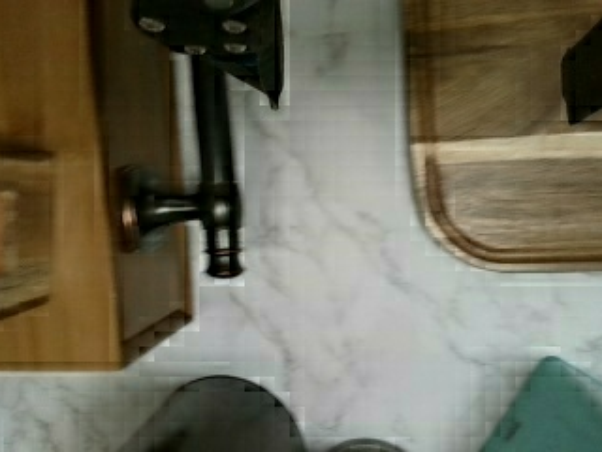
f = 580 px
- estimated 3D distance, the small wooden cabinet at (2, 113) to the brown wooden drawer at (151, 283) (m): 0.125
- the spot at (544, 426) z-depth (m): 0.356
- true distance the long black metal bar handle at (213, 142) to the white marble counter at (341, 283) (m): 0.145
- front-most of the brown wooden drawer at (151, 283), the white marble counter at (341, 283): brown wooden drawer
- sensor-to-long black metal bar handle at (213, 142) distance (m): 0.335
